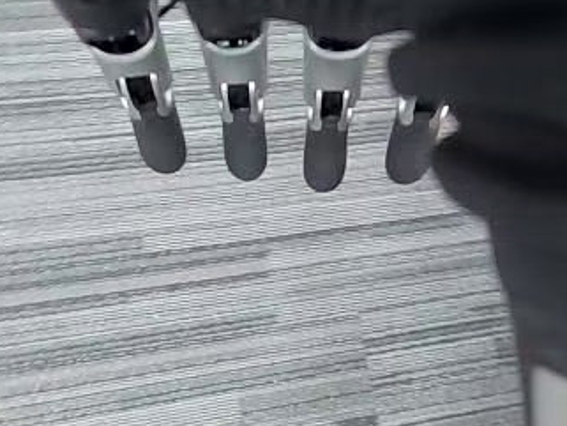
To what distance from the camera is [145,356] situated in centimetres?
50.5

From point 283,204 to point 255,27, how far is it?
0.439 metres

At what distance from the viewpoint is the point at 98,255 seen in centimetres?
52.5

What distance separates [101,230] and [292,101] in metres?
0.238

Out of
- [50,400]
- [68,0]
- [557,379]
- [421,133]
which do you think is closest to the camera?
[557,379]

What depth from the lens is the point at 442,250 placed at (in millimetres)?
581

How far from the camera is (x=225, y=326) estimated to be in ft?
1.724

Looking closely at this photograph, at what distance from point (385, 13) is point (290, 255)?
1.600 ft

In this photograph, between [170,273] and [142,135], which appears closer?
[142,135]

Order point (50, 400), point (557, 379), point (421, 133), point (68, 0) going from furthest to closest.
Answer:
point (50, 400), point (421, 133), point (68, 0), point (557, 379)

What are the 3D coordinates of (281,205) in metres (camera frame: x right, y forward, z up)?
(-0.002, 0.570, 0.006)

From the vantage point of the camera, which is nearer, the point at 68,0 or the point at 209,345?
the point at 68,0

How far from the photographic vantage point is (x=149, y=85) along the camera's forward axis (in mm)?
144

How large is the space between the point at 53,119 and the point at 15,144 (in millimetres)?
44

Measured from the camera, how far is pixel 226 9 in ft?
0.288

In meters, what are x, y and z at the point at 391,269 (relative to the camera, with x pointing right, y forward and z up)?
(0.110, 0.567, -0.059)

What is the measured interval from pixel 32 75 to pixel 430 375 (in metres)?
0.494

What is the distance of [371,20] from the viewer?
8.1 cm

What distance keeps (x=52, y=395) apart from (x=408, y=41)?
505 millimetres

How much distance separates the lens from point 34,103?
55.8 centimetres

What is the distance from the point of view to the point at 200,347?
1.692ft

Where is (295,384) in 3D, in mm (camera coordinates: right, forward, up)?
(12, 518, -166)

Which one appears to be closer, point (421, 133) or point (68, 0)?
point (68, 0)
